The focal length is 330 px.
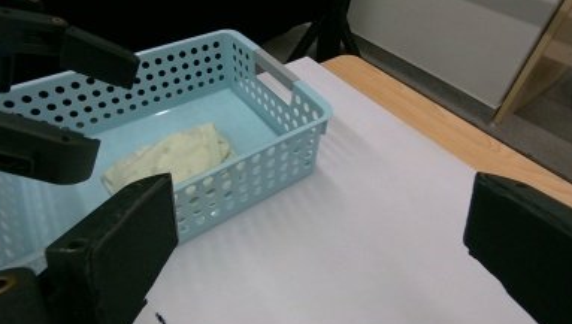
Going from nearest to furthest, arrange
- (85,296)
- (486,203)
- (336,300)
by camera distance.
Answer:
1. (85,296)
2. (486,203)
3. (336,300)

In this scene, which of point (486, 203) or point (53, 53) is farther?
point (53, 53)

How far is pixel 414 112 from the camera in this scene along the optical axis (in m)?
0.46

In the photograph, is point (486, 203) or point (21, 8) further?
point (21, 8)

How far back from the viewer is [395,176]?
0.35 meters

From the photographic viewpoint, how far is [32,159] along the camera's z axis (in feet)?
0.40

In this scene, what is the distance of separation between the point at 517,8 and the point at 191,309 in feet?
4.46

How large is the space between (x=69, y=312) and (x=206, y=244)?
24.4 centimetres

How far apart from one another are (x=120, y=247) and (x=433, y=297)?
26.8cm

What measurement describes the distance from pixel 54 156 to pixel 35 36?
9.4cm

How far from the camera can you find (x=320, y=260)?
0.29 metres

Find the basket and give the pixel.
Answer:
[290,97]

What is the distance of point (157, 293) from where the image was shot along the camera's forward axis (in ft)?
0.88

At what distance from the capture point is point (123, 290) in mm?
68

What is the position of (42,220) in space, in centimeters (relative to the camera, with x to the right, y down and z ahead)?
(-23.2, 5.6, 31.2)

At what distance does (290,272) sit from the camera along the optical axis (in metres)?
0.28

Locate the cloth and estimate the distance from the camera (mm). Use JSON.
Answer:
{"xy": [173, 153], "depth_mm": 345}

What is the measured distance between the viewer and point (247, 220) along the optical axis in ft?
1.03

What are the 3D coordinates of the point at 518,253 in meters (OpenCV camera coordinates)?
(0.054, 0.021, 0.073)
